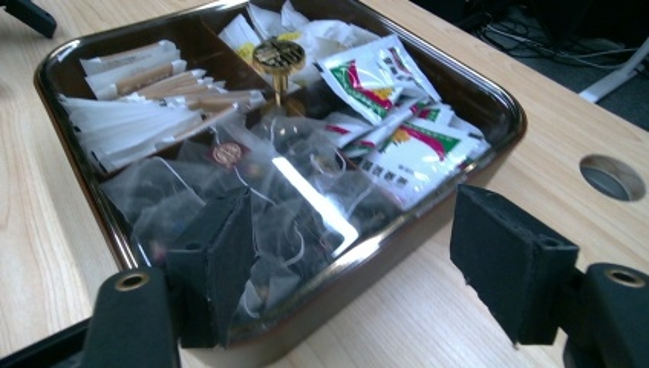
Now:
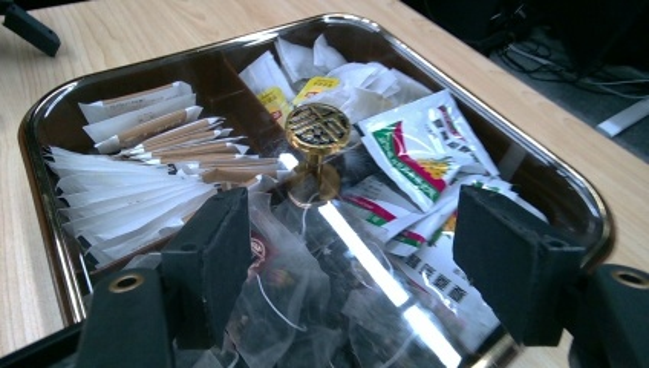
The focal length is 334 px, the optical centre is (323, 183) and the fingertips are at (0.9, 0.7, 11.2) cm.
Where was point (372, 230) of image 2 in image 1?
[330, 138]
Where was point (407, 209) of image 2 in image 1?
[360, 125]
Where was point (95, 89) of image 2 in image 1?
[92, 49]
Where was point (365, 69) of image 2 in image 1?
[325, 23]
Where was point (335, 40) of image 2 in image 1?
[300, 5]
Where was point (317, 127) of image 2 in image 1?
[278, 56]
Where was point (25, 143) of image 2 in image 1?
[41, 87]
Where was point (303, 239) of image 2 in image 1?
[272, 144]
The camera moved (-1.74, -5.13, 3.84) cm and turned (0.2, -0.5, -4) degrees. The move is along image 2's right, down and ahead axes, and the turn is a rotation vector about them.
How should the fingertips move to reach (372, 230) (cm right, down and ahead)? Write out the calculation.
Match in image 1: (330, 138)
Lens distortion: small
With the camera's turn undone = (330, 138) rotated by (-0.2, 0.5, 4) degrees = (336, 140)
Disparity in y = 140 − 230 = -90 px
Pixels from centre = 140 − 183 = -43 px
Depth = (focal length × move down − pixels from centre × move ahead) / disparity = (334 × (-5.13) − (-43) × 3.84) / (-90) = (-1713.42 − (-165.12)) / (-90) = -1548.3 / (-90) = 17.2 cm
Right of the camera = (x − centre x) × depth / focal length = (372 − 323) × 17.2 / 334 = 2.5 cm
Down from the camera = (y − centre y) × depth / focal length = (230 − 183) × 17.2 / 334 = 2.4 cm
Offset = (right, down, depth) − fingertips = (2.5, 2.4, 17.2) − (0.9, 0.7, 11.2) = (1.6, 1.7, 6.0) cm
Between the fingers? no
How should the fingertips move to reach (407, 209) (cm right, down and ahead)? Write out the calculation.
Match in image 1: (360, 125)
Lens distortion: small
With the camera's turn undone = (360, 125) rotated by (-0.2, 0.5, 4) degrees = (367, 129)
Disparity in y = 129 − 209 = -80 px
Pixels from centre = 129 − 183 = -54 px
Depth = (focal length × move down − pixels from centre × move ahead) / disparity = (334 × (-5.13) − (-54) × 3.84) / (-80) = (-1713.42 − (-207.36)) / (-80) = -1506.06 / (-80) = 18.8 cm
Right of the camera = (x − centre x) × depth / focal length = (407 − 323) × 18.8 / 334 = 4.7 cm
Down from the camera = (y − centre y) × depth / focal length = (209 − 183) × 18.8 / 334 = 1.5 cm
Offset = (right, down, depth) − fingertips = (4.7, 1.5, 18.8) − (0.9, 0.7, 11.2) = (3.8, 0.8, 7.6) cm
Between the fingers? no
